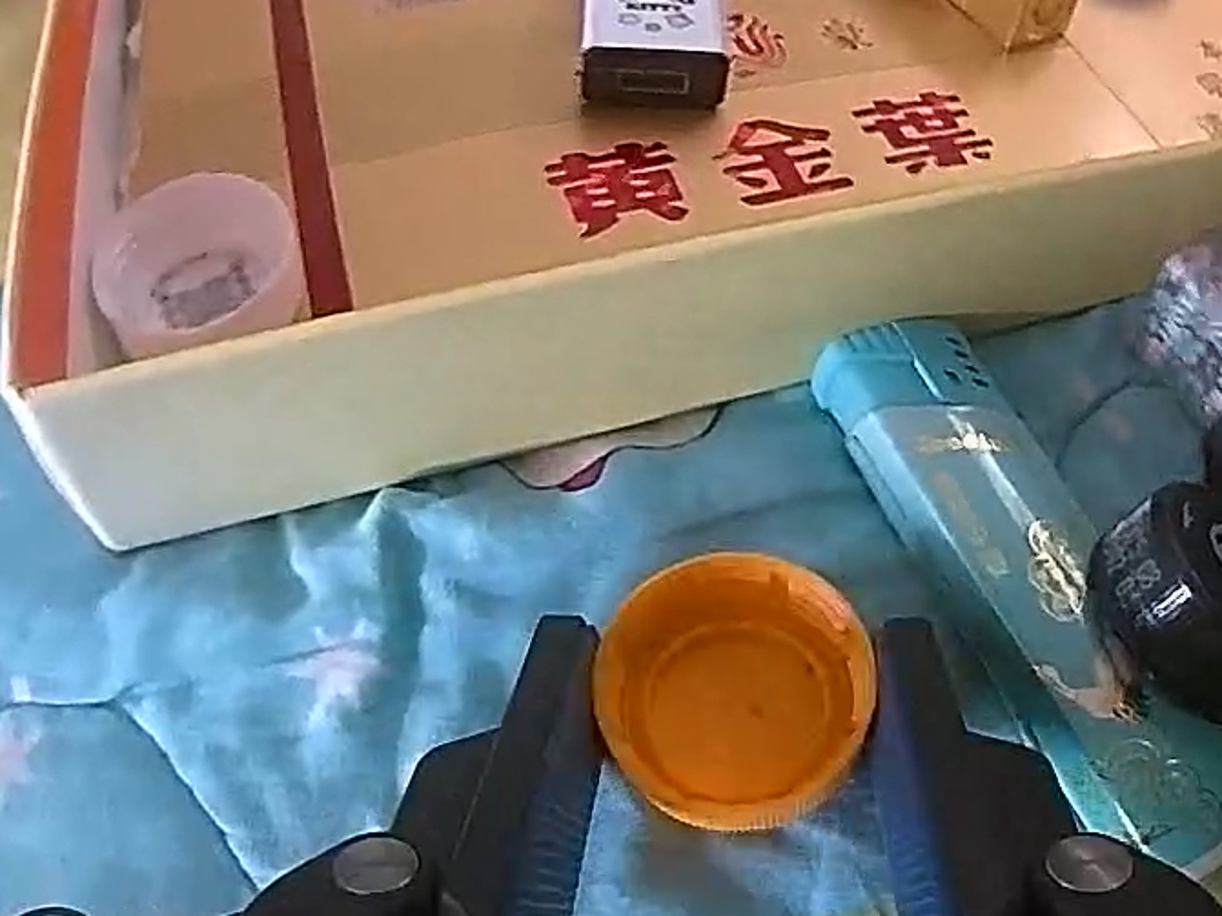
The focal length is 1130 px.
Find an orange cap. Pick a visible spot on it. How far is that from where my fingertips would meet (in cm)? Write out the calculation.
Where the fingertips would meet: pixel (740, 650), depth ≈ 13.1 cm
Orange cap: pixel (738, 669), depth ≈ 11.9 cm
Ahead = object depth - fingertip depth = 11.9 - 13.1 = -1.2 cm
Right of the fingertips ≈ 0.0 cm
Down from the fingertips ≈ -0.1 cm
Distance = √(ahead² + right² + down²) = √((-1.2)² + 0.0² + (-0.1)²) = 1.2 cm
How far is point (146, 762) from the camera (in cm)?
11.1
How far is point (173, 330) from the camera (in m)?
0.14
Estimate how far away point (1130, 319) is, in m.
0.17
